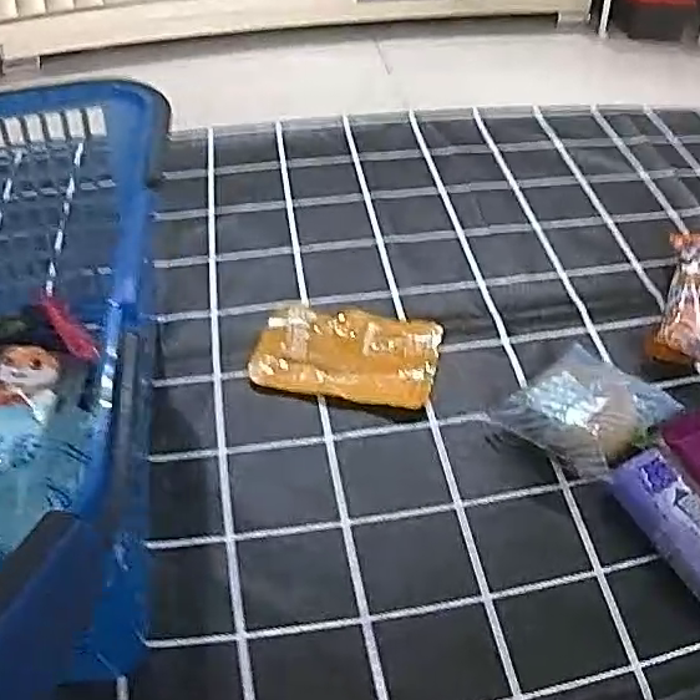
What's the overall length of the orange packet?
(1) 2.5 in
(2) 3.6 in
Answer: (2) 3.6 in
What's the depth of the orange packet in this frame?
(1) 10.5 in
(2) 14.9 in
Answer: (2) 14.9 in
